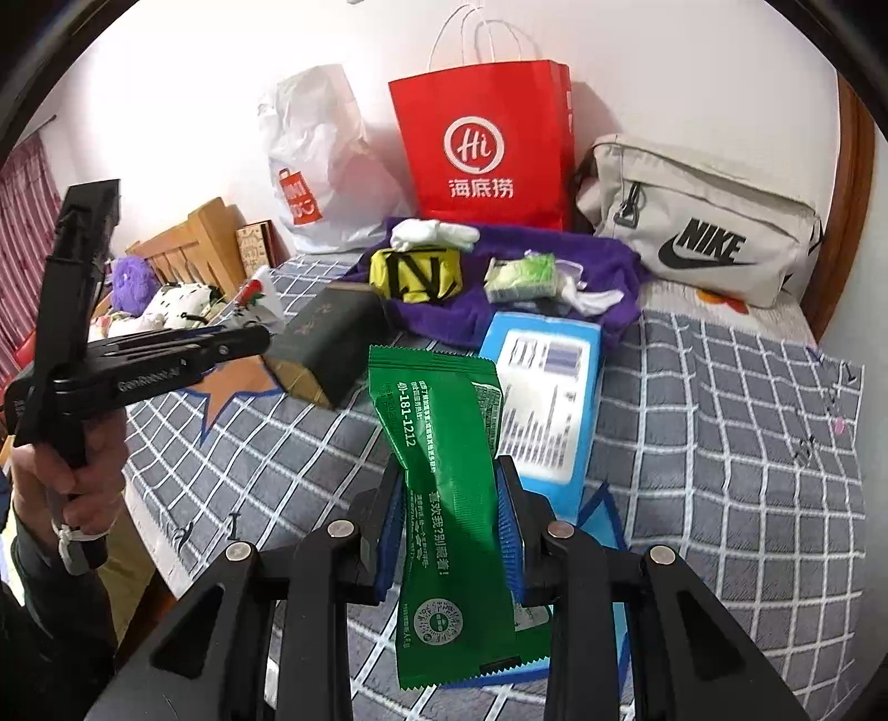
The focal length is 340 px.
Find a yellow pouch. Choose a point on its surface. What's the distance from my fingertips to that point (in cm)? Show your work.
Where the fingertips would meet: pixel (453, 471), depth ~ 12.9 cm
Yellow pouch: pixel (423, 274), depth ~ 38.5 cm
Forward = object depth - fingertip depth = 38.5 - 12.9 = 25.6 cm
Right of the fingertips ~ -3.3 cm
Down from the fingertips ~ -15.7 cm
Straight-line distance = sqrt(forward**2 + right**2 + down**2) = sqrt(25.6**2 + (-3.3)**2 + (-15.7)**2) = 30.2 cm
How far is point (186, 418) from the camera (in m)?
0.335
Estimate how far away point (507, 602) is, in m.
0.088
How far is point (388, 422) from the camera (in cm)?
11.4
